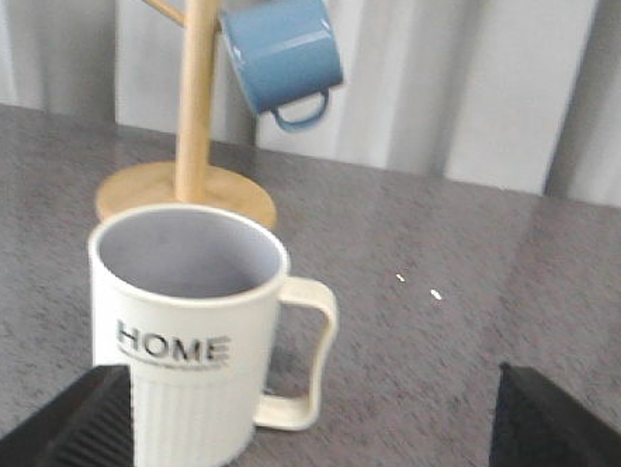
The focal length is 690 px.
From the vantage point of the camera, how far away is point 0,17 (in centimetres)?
60.4

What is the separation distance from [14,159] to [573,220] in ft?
1.549

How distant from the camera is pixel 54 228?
46.9 centimetres

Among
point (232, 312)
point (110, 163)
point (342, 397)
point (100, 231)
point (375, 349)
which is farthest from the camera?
point (110, 163)

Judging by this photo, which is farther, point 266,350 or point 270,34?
point 270,34

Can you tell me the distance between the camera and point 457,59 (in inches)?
24.07

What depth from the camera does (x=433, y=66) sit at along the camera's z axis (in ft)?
2.015

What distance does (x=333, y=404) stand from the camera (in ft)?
1.186

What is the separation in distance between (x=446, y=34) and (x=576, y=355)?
30.6 cm

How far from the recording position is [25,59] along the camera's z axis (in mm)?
628

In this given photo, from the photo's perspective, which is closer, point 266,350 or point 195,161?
point 266,350

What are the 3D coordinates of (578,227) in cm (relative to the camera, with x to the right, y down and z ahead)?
(23.4, -0.5, 60.0)

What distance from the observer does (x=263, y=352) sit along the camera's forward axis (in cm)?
29.6

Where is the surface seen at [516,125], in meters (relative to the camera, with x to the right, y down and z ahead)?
(0.185, -0.096, 0.618)

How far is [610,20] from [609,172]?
13.7 centimetres

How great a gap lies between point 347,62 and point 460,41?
100 mm

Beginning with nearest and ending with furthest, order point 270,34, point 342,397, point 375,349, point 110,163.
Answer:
point 342,397 → point 375,349 → point 270,34 → point 110,163

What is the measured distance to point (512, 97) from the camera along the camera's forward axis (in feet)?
1.987

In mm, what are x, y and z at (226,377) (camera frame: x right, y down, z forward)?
(-34, 59, 283)

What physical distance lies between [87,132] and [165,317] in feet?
1.315

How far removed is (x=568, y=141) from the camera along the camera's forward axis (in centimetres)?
63.4

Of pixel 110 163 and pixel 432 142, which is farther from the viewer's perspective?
pixel 432 142

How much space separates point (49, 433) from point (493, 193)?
0.590 metres
